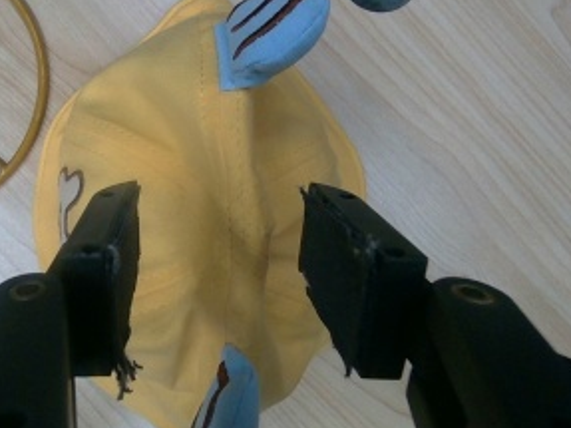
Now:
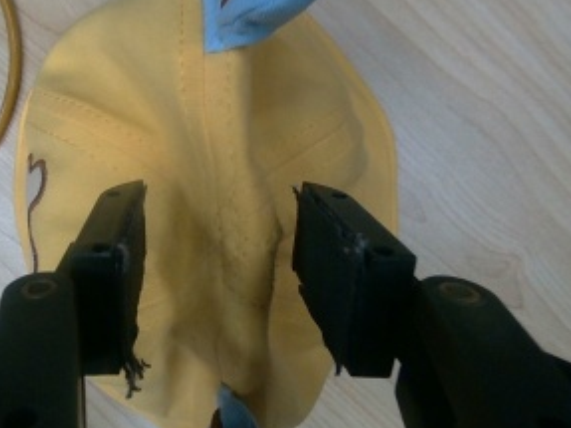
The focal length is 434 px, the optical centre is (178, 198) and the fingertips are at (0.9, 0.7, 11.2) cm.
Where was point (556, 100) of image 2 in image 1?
[495, 146]
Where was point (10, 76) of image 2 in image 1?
[37, 105]
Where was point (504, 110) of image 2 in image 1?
[454, 152]
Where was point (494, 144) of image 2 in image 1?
[446, 180]
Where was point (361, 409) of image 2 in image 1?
[336, 414]
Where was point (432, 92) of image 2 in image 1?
[395, 135]
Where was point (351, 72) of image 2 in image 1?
[328, 115]
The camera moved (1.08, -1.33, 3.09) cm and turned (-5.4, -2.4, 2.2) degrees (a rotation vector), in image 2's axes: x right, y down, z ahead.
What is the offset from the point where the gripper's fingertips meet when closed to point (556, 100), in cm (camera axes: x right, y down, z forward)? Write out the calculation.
Same point in image 1: (495, 146)
Lens distortion: small
Without the rotation = (495, 146) rotated by (5.4, 2.4, -2.2) degrees = (527, 88)
Disparity in x = 527 - 556 = -29 px
Pixels from centre = 527 - 178 = 349 px
Depth = (focal length * move right - pixels from centre * move ahead) / disparity = (434 * 1.08 - 349 * 3.09) / (-29) = (468.72 - 1078.41) / (-29) = -609.69 / (-29) = 21.0 cm
Right of the camera: about 18.5 cm
Down from the camera: about -4.8 cm
From the fingertips = (right, down, depth) - fingertips = (18.5, -4.8, 21.0) - (0.9, 0.7, 11.2) = (17.6, -5.5, 9.8) cm
Between the fingers? no
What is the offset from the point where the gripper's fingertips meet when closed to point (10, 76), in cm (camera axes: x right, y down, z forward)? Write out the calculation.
Same point in image 1: (37, 105)
Lens distortion: small
Without the rotation = (37, 105) rotated by (5.4, 2.4, -2.2) degrees = (49, 68)
Disparity in x = 49 - 10 = 39 px
Pixels from centre = 49 - 178 = -129 px
Depth = (focal length * move right - pixels from centre * move ahead) / disparity = (434 * 1.08 - (-129) * 3.09) / 39 = (468.72 - (-398.61)) / 39 = 867.33 / 39 = 22.2 cm
Right of the camera = (x - centre x) * depth / focal length = (10 - 178) * 22.2 / 434 = -8.6 cm
Down from the camera = (y - centre y) * depth / focal length = (76 - 198) * 22.2 / 434 = -6.2 cm
From the fingertips = (right, down, depth) - fingertips = (-8.6, -6.2, 22.2) - (0.9, 0.7, 11.2) = (-9.5, -6.9, 11.0) cm
Between the fingers? no
